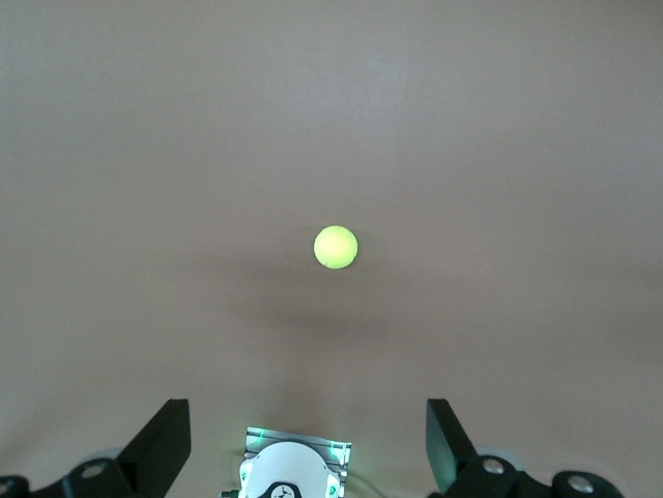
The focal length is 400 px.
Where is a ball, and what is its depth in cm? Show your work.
Pixel: (335, 246)
Endpoints: (326, 267), (345, 227)
Size in pixels = √((345 − 326)² + (267 − 227)²) = 44 px
Actual size ≈ 6.8 cm
Distance from the camera = focal length × actual size / size in pixels = 400 × 6.8 / 44 = 61.8 cm
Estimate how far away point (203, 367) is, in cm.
70.8
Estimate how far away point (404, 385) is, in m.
0.70
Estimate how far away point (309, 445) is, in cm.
73.5
